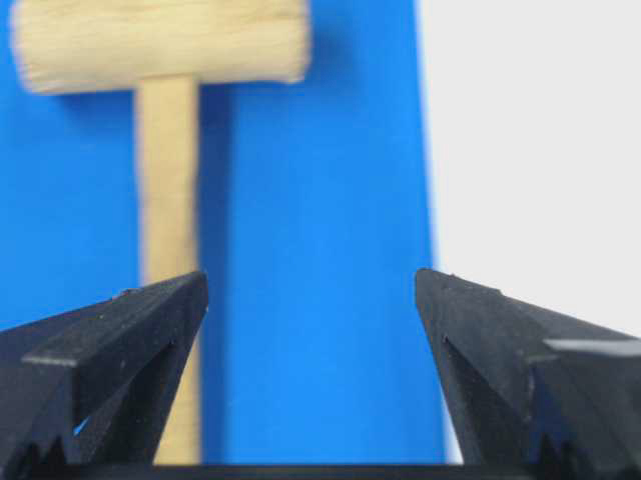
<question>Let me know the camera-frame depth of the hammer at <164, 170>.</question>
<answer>27.6cm</answer>
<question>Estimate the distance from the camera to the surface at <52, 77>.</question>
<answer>28.3cm</answer>
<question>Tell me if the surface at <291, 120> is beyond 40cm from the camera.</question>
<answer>No</answer>
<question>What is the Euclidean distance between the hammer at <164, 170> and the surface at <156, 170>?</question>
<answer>0.3cm</answer>
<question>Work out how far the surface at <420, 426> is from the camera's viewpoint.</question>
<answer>26.7cm</answer>
